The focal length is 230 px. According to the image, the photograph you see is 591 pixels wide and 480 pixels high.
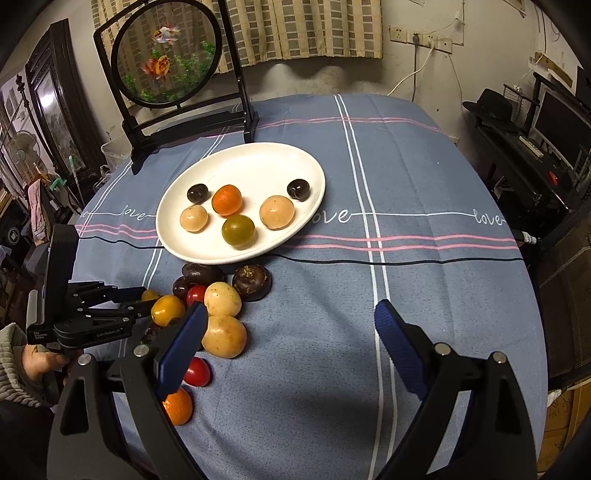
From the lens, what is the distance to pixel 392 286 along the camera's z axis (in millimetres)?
219

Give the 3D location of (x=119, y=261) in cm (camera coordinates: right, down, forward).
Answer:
(-29.0, 3.5, 29.8)

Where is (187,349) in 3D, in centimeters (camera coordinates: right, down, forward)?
(-4.6, 4.7, 8.2)

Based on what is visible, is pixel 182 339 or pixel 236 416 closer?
pixel 182 339

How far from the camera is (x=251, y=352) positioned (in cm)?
20.1

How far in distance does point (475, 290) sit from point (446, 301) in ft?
0.15

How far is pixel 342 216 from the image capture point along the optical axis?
0.29 m

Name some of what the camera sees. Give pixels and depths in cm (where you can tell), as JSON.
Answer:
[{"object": "mandarin", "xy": [177, 406], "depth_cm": 14.5}, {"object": "white oval plate", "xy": [177, 244], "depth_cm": 27.9}, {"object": "black stand", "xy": [168, 55]}, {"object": "cherry tomato", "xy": [198, 372], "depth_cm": 17.6}]

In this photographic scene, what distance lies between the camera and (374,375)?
16.8cm

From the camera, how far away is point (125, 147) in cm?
93.6

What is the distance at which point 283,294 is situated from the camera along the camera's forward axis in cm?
23.7

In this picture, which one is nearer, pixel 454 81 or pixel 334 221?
pixel 334 221

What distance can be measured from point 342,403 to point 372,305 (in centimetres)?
10.2

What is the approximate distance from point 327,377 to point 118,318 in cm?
20.9

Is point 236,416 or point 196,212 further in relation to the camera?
point 196,212

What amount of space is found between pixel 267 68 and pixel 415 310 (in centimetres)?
115.6

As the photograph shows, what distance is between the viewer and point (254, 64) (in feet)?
2.50

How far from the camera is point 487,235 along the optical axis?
226 millimetres
